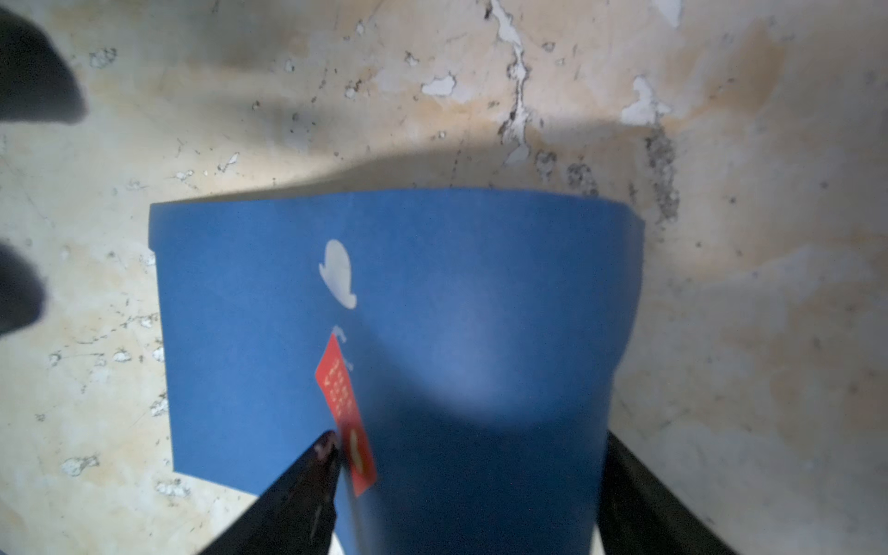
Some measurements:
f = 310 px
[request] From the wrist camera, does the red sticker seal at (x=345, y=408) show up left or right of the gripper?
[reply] left
